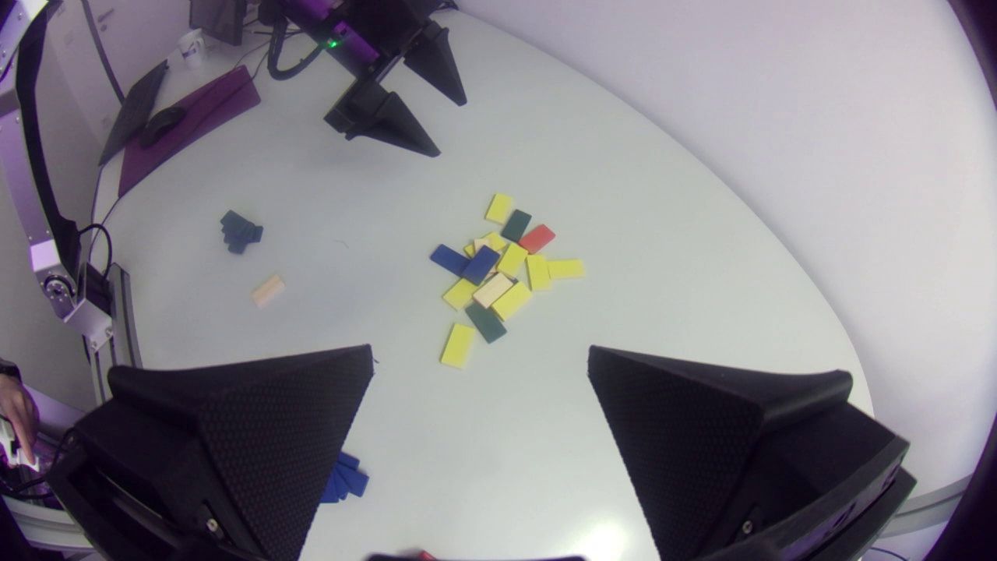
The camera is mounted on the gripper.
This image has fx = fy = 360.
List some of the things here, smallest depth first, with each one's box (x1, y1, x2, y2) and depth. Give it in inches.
- blue block: [337, 465, 368, 496], 9.6 in
- yellow block: [440, 323, 475, 368], 12.8 in
- dark green block: [466, 302, 507, 344], 13.4 in
- yellow block: [491, 282, 532, 321], 13.8 in
- yellow block: [473, 273, 513, 308], 13.9 in
- yellow block: [442, 278, 477, 311], 14.0 in
- blue block: [461, 246, 500, 284], 14.2 in
- yellow block: [526, 255, 551, 291], 14.7 in
- blue block: [430, 245, 470, 277], 14.7 in
- yellow block: [498, 243, 528, 277], 14.9 in
- yellow block: [548, 259, 585, 280], 15.0 in
- red block: [519, 224, 555, 254], 15.6 in
- yellow block: [485, 193, 513, 224], 16.3 in
- purple mat: [118, 65, 261, 197], 20.0 in

